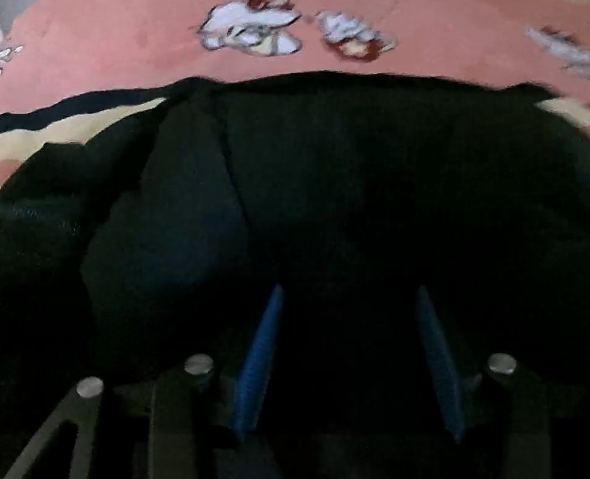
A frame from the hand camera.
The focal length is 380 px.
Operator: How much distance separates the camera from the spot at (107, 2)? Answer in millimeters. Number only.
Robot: 509
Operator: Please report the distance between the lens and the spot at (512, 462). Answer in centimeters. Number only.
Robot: 4.8
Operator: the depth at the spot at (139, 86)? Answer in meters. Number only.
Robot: 0.331
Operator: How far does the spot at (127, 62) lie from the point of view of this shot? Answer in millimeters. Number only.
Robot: 364
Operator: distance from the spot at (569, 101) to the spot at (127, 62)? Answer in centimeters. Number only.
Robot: 52.2
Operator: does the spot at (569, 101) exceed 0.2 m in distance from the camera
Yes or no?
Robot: yes
